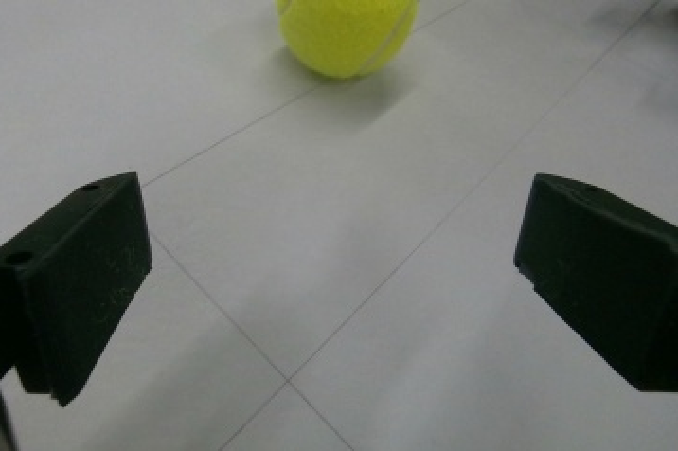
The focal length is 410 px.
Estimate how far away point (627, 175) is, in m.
0.206
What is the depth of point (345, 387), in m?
0.128
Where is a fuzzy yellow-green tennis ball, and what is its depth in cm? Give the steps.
Location: (343, 35)
Edge pixels: (285, 38), (406, 38)
Size in pixels = 406 - 285 = 121 px
Real size ≈ 5.6 cm
Distance from the camera = focal length * real size / size in pixels = 410 * 5.6 / 121 = 19.0 cm
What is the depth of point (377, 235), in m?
0.163
